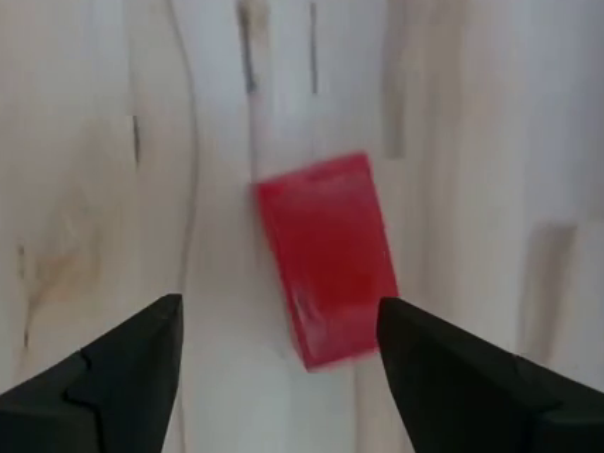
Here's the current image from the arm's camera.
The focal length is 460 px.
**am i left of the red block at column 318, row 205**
yes

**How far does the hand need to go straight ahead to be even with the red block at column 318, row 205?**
0.035 m

